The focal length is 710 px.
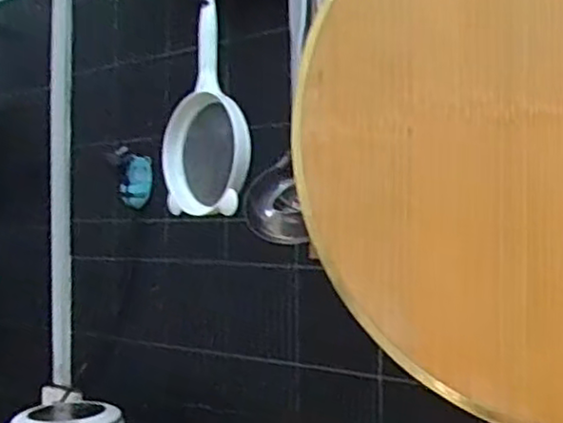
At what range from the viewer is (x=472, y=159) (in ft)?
1.772

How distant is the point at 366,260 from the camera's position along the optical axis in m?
0.576

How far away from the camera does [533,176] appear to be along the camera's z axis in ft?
1.715

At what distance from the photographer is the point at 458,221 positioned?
544 mm

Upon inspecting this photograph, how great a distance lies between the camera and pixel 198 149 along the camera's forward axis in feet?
2.443

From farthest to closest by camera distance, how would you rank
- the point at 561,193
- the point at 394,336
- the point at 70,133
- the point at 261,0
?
the point at 70,133
the point at 261,0
the point at 394,336
the point at 561,193

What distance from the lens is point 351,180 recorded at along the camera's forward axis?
58.5 centimetres

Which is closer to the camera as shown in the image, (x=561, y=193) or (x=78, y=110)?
(x=561, y=193)

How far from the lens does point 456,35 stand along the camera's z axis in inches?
21.56

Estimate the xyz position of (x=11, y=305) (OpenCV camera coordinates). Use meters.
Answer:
(-0.522, 0.182, 1.386)

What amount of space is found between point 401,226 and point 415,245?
0.060ft

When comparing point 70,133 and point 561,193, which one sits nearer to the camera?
point 561,193

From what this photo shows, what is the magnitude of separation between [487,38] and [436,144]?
88mm

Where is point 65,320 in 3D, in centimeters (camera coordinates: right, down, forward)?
(-33.3, 16.8, 110.2)

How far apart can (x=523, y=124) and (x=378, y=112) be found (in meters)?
0.112

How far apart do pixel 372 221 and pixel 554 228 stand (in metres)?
0.137

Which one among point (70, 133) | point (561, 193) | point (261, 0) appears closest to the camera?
point (561, 193)

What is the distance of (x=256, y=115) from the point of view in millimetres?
679

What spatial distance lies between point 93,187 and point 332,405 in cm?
55.8

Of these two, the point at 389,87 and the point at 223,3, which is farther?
the point at 223,3

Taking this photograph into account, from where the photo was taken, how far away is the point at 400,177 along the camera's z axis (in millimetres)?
567

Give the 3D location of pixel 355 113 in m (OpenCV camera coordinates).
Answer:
(0.060, -0.080, 0.585)

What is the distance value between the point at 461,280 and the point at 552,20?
0.664ft
